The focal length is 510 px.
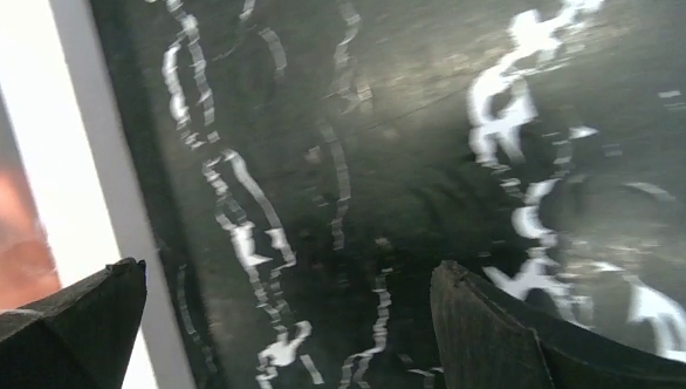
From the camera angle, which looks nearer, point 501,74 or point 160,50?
point 501,74

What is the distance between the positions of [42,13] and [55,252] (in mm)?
87

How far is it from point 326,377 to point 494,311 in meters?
0.09

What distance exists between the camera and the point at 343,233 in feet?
0.54

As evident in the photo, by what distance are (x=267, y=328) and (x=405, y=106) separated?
0.09 m

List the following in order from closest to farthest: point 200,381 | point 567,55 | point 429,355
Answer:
point 567,55
point 429,355
point 200,381

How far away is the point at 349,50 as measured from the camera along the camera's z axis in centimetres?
15.6

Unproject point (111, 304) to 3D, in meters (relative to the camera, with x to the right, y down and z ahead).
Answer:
(-0.056, 0.027, 0.119)

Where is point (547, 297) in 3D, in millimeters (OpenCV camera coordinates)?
(60, 30, 151)

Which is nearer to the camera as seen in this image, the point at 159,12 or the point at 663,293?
the point at 663,293

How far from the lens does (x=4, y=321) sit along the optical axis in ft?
0.30

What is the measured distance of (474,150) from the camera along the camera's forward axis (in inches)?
5.94

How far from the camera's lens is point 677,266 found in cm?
14.2

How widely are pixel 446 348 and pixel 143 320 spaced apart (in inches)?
4.19

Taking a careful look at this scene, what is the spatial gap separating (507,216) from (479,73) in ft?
0.14

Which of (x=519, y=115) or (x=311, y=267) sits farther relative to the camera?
(x=311, y=267)

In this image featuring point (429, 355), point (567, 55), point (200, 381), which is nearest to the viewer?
point (567, 55)

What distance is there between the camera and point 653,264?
0.14 metres

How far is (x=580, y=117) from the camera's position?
0.14 meters

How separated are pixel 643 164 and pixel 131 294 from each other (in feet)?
0.47

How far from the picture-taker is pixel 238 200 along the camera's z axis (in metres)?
0.17

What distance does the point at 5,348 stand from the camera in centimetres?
7.7

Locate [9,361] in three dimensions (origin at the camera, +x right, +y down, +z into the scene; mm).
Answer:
(-54, 27, 77)
